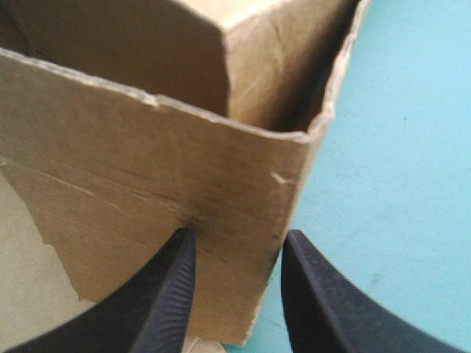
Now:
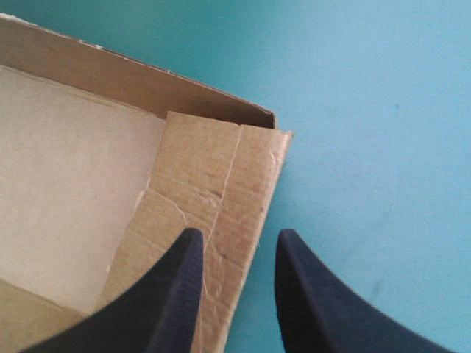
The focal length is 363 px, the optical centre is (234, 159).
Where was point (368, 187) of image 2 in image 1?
[374, 179]
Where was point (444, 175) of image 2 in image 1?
[449, 183]
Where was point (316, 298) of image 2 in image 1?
on the gripper
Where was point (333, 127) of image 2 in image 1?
[345, 123]
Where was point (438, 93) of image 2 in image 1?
[444, 115]
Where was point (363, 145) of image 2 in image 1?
[372, 143]
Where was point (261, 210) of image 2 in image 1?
moved
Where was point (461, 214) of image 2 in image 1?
[466, 222]
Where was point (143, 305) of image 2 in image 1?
on the gripper
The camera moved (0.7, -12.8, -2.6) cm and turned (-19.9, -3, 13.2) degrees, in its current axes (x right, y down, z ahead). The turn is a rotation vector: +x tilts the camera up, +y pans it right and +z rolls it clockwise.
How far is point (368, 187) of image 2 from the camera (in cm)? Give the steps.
Match in image 1: (374, 179)
Lens distortion: small
With the camera's turn undone = (374, 179) rotated by (19.9, 3, -13.2) degrees = (391, 11)
Disparity in y = 11 − 187 = -176 px
Pixels from centre = 11 − 159 = -148 px
Depth = (focal length × move down − pixels from centre × move ahead) / disparity = (363 × (-12.8) − (-148) × (-2.6)) / (-176) = (-4646.4 − 384.8) / (-176) = -5031.2 / (-176) = 28.6 cm
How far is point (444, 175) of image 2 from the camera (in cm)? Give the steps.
Match in image 1: (449, 183)
Lens distortion: small
With the camera's turn undone = (449, 183) rotated by (19.9, 3, -13.2) degrees = (475, -5)
Disparity in y = -5 − 175 = -180 px
Pixels from centre = -5 − 159 = -164 px
Depth = (focal length × move down − pixels from centre × move ahead) / disparity = (363 × (-12.8) − (-164) × (-2.6)) / (-180) = (-4646.4 − 426.4) / (-180) = -5072.8 / (-180) = 28.2 cm
